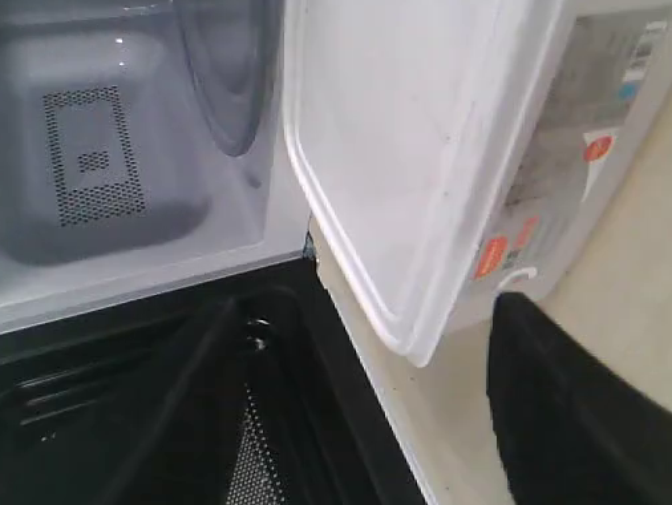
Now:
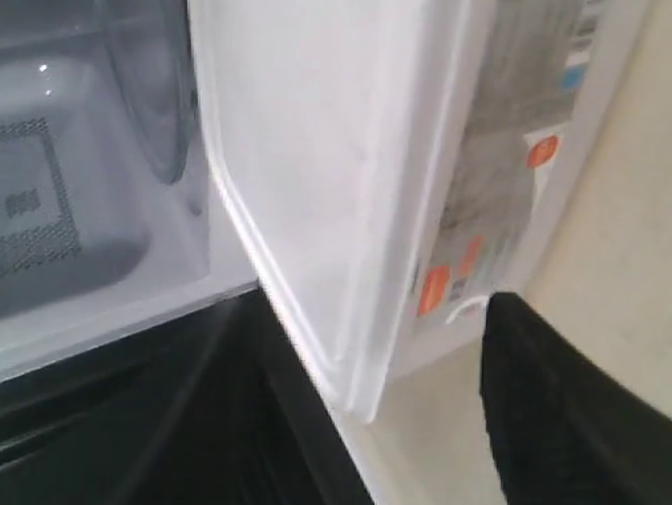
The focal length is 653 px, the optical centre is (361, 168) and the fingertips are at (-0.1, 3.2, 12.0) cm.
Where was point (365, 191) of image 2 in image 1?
[443, 170]
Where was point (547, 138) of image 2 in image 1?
[602, 138]
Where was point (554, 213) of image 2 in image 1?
[603, 200]
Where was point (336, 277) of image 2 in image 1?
[404, 241]
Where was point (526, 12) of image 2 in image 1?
[597, 36]
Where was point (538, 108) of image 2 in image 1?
[597, 113]
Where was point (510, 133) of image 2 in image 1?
[572, 131]
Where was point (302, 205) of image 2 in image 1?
[378, 178]
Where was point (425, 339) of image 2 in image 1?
[478, 299]
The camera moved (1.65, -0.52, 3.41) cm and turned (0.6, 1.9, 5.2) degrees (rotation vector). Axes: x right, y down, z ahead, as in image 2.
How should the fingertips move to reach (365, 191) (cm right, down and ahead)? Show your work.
In image 1: (443, 170)
Lens distortion: small
With the camera's turn undone = (443, 170) rotated by (-0.6, -1.9, -5.2) degrees = (421, 170)
Shift in x = 421 - 365 = 56 px
Pixels from centre = 421 - 361 = 60 px
Depth = (focal length × move right - pixels from centre × move ahead) / shift = (653 × 1.65 - 60 × 3.41) / 56 = (1077.45 - 204.6) / 56 = 872.85 / 56 = 15.6 cm
Right of the camera = (x - centre x) × depth / focal length = (365 - 361) × 15.6 / 653 = 0.1 cm
Down from the camera = (y - centre y) × depth / focal length = (191 - 168) × 15.6 / 653 = 0.5 cm
Offset = (right, down, depth) - fingertips = (0.1, 0.5, 15.6) - (-0.1, 3.2, 12.0) = (0.2, -2.7, 3.6) cm
Would closing now pinch that exact spot? no
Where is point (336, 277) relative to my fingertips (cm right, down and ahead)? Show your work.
In image 1: (404, 241)
Lens distortion: small
With the camera's turn undone = (404, 241) rotated by (-0.6, -1.9, -5.2) degrees = (389, 245)
Shift in x = 389 - 336 = 53 px
Pixels from centre = 389 - 361 = 28 px
Depth = (focal length × move right - pixels from centre × move ahead) / shift = (653 × 1.65 - 28 × 3.41) / 53 = (1077.45 - 95.48) / 53 = 981.97 / 53 = 18.5 cm
Right of the camera = (x - centre x) × depth / focal length = (336 - 361) × 18.5 / 653 = -0.7 cm
Down from the camera = (y - centre y) × depth / focal length = (277 - 168) × 18.5 / 653 = 3.1 cm
Offset = (right, down, depth) - fingertips = (-0.7, 3.1, 18.5) - (-0.1, 3.2, 12.0) = (-0.6, -0.1, 6.5) cm
Would closing now pinch that exact spot? no
